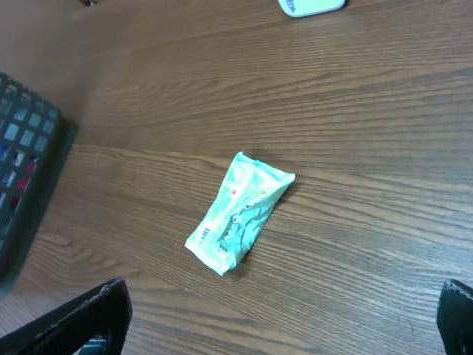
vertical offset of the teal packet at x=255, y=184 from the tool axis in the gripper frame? It's 7.3 centimeters down in the gripper's frame.
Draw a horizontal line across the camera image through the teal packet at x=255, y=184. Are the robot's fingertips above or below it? In the camera image, the robot's fingertips are below the teal packet at x=255, y=184.
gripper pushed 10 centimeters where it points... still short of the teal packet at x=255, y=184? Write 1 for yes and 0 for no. 1
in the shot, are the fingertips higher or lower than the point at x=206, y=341 The fingertips are higher in the shot.
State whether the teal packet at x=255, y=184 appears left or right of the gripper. Looks like left.
